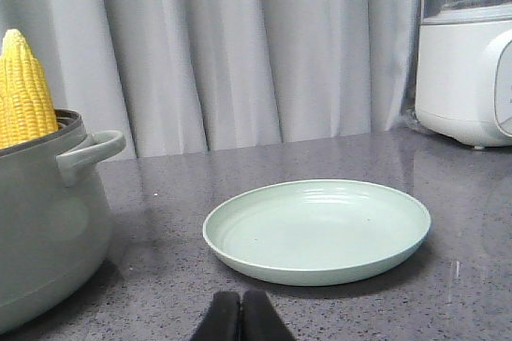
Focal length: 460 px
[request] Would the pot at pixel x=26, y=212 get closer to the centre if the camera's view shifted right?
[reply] No.
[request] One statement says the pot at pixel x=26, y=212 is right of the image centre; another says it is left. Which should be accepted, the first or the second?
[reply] The second.
